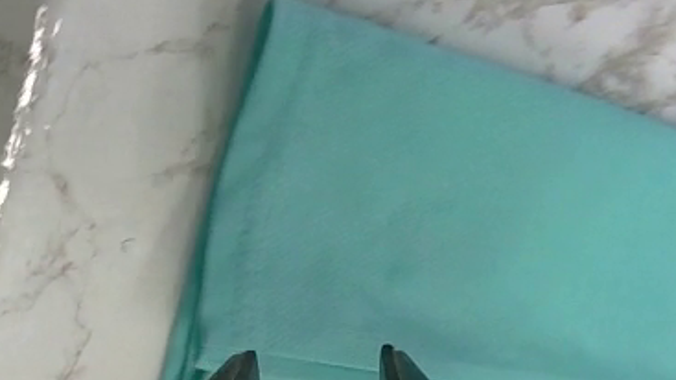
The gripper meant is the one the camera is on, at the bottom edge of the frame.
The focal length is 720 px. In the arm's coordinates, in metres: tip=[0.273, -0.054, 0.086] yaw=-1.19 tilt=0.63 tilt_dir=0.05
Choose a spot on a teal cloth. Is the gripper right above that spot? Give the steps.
Teal cloth: at (658, 308)
Going straight down, the gripper lands at: (262, 274)
Offset right in the picture ≈ 0.145 m
Offset up in the picture ≈ -0.025 m
Picture right, in the arm's axes = (cos(yaw), sin(yaw)) = (cos(-1.19), sin(-1.19)) = (0.372, -0.928)
Picture up, in the arm's axes = (-sin(yaw), cos(yaw)) = (0.928, 0.372)
Move = offset right × picture right + offset up × picture up = 0.145 × (0.372, -0.928) + (-0.025) × (0.928, 0.372) = (0.031, -0.144) m
Target = tip + move = (0.273, -0.054) + (0.031, -0.144) = (0.304, -0.198) m
Distance to move = √(0.031² + (-0.144)²) = 0.147 m
Lined up (within 0.02 m)? 0.147 ≥ 0.02, so no
